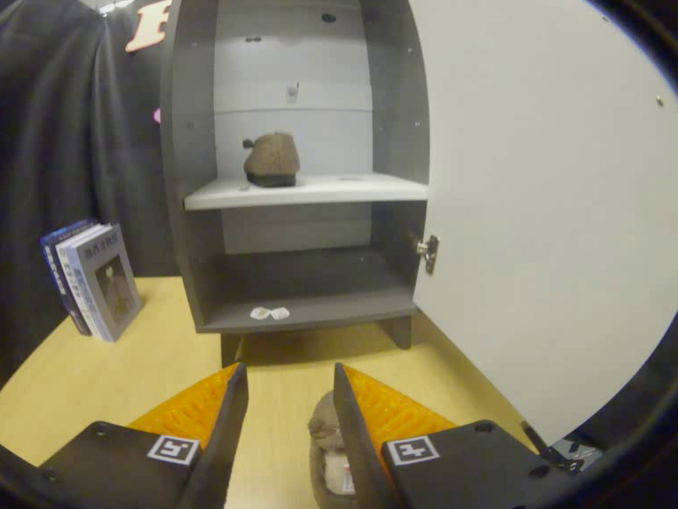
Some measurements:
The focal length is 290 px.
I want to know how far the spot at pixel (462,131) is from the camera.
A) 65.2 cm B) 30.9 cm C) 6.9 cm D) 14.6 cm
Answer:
B
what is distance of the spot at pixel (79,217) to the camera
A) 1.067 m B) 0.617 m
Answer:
B
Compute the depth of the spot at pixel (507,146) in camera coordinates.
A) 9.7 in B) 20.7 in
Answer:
A
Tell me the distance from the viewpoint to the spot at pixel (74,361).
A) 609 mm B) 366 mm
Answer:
B
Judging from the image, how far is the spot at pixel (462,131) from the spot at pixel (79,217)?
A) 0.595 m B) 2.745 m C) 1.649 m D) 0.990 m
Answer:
D
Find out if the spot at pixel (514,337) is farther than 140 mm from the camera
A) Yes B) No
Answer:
A
